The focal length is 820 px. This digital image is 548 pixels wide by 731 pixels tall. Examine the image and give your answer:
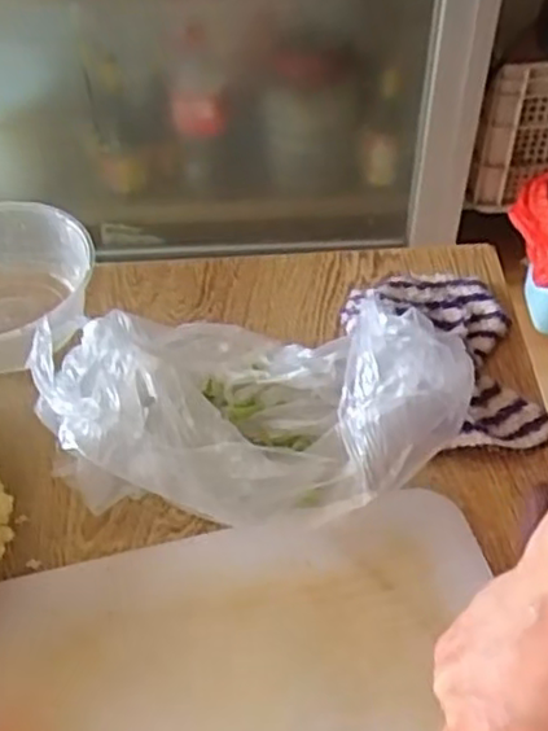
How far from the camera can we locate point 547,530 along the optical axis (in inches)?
12.79

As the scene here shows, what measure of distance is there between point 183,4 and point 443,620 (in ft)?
3.450

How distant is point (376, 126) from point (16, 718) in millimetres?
1212

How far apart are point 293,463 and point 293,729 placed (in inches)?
5.29

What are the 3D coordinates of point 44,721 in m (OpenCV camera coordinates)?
(-0.113, 0.175, 0.394)

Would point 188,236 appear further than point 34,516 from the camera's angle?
Yes

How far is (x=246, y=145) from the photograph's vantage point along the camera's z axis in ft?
4.701

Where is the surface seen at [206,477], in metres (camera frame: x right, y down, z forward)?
(-0.036, 0.060, 0.438)

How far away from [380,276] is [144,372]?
24.5 cm

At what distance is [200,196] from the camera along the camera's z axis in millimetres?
1494

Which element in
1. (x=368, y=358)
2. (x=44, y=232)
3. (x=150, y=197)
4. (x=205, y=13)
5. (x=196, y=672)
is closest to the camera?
(x=196, y=672)

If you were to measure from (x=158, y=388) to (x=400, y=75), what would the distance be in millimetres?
1049

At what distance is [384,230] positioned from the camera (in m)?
1.550

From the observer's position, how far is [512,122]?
1323 millimetres

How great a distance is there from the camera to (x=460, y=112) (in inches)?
53.05

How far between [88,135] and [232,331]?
92.2cm

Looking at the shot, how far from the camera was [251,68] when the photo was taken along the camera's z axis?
4.316ft

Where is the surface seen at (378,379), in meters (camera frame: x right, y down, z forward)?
(0.058, 0.008, 0.460)

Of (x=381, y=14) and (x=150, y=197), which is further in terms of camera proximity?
(x=150, y=197)

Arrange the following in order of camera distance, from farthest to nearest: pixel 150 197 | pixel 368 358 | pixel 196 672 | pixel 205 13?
pixel 150 197, pixel 205 13, pixel 368 358, pixel 196 672

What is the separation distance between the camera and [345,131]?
142.0 cm

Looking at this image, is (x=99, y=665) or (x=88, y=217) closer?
(x=99, y=665)

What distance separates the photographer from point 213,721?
401 millimetres
